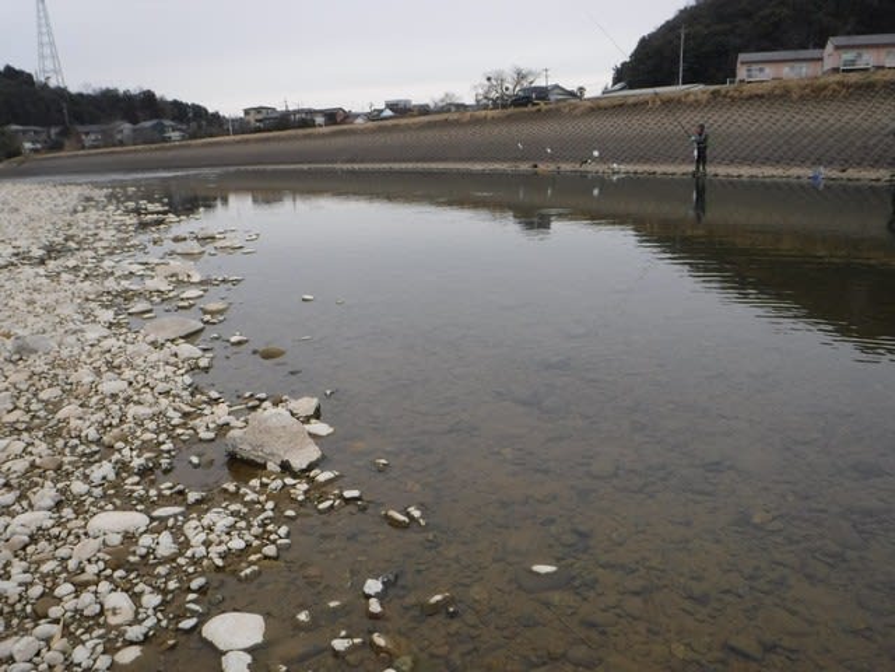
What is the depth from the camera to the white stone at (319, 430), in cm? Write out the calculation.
Edge pixels: (304, 426), (334, 430)
Actual size across the line of sight ≈ 31.4 cm
Size in pixels = √((334 − 304)² + (430 − 426)²) = 30 px
Focal length ≈ 600 px
Distance = focal length × actual size / size in pixels = 600 × 31.4 / 30 = 628.0 cm
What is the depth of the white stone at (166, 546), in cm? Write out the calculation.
Edge pixels: (166, 530), (166, 557)
Actual size across the line of sight ≈ 20.2 cm
Size in pixels = 557 − 530 = 27 px
Distance = focal length × actual size / size in pixels = 600 × 20.2 / 27 = 448.9 cm
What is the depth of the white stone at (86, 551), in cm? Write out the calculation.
Edge pixels: (73, 559), (99, 538)
Actual size across the line of sight ≈ 23.9 cm
Size in pixels = √((99 − 73)² + (559 − 538)²) = 33 px
Distance = focal length × actual size / size in pixels = 600 × 23.9 / 33 = 434.5 cm
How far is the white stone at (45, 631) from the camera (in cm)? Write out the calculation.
Edge pixels: (31, 634), (59, 628)
Actual size across the line of sight ≈ 17.0 cm
Size in pixels = √((59 − 31)² + (634 − 628)²) = 29 px
Distance = focal length × actual size / size in pixels = 600 × 17.0 / 29 = 351.7 cm
